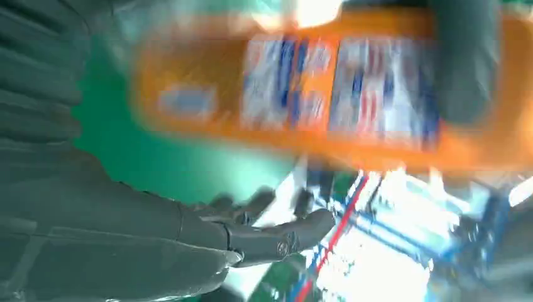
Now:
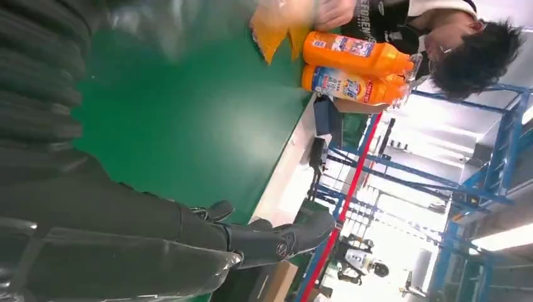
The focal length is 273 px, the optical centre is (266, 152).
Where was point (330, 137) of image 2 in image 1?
[319, 189]
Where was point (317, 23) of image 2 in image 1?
hidden
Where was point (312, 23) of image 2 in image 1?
hidden
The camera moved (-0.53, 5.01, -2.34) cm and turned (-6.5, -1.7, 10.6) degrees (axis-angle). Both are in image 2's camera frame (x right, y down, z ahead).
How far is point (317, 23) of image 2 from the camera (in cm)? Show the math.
Same point in image 1: hidden, so can't triangulate
Depth by eye: about 77.6 cm
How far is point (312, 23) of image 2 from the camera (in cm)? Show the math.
Same point in image 1: hidden, so can't triangulate
Depth by eye: about 76.8 cm
